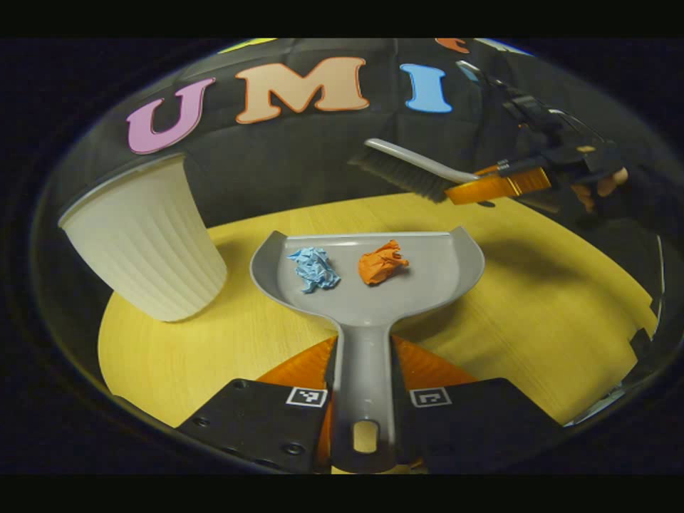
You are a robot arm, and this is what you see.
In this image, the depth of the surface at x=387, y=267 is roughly 19 cm.
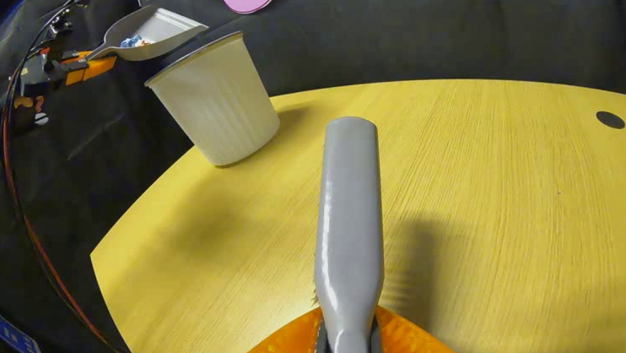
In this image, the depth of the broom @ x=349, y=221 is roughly 13 cm.
